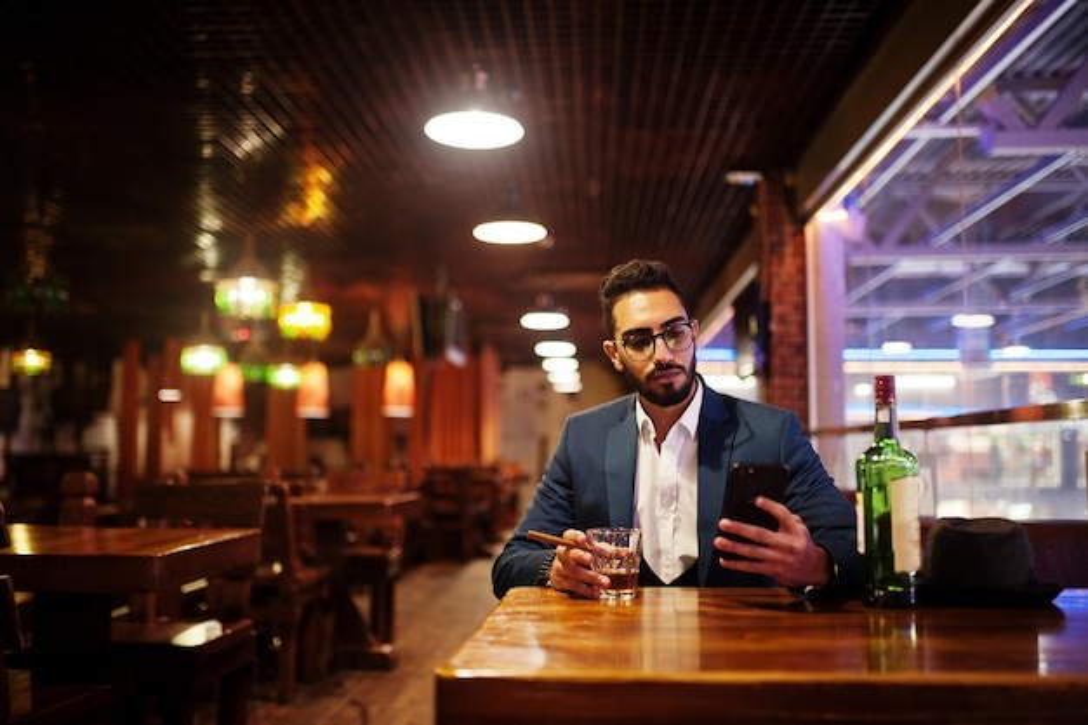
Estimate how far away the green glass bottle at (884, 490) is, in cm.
160.7
